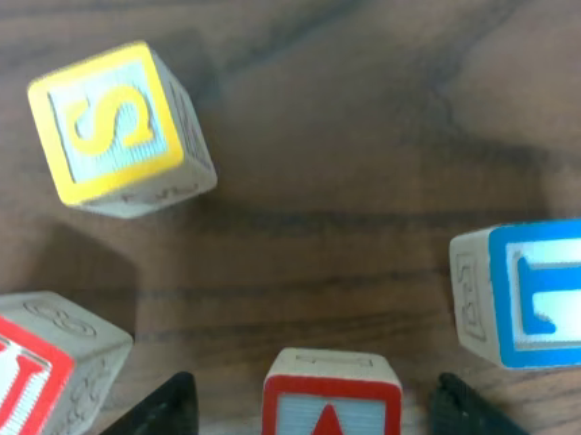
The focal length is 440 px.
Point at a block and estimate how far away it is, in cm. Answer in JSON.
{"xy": [124, 149], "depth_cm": 9.6}
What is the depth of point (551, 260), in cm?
9.1
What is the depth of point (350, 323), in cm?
12.3
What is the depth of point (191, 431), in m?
0.092
